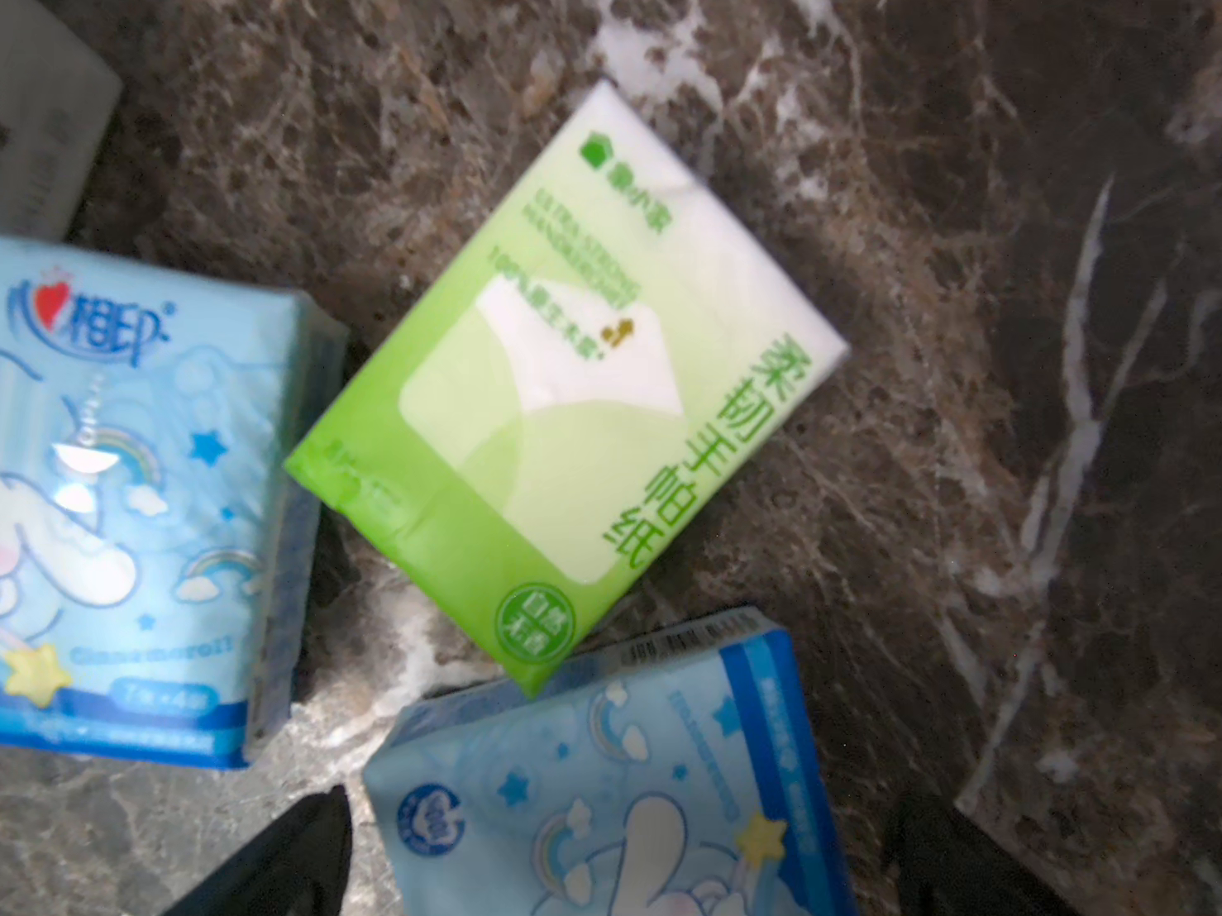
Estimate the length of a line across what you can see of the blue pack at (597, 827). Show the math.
Real size ≈ 7.1 cm
Edge pixels: (397, 883), (818, 767)
Size in pixels = √((818 − 397)² + (883 − 767)²) = 437 px
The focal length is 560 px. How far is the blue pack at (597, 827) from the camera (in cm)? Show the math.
Distance = focal length × real size ÷ size in pixels = 560 × 7.1 ÷ 437 = 9.1 cm
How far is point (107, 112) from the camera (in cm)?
10.1
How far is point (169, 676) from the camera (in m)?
0.087
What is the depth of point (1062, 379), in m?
0.114
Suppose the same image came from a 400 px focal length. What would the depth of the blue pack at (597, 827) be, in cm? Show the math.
Distance = focal length × real size ÷ size in pixels = 400 × 7.1 ÷ 437 = 6.5 cm
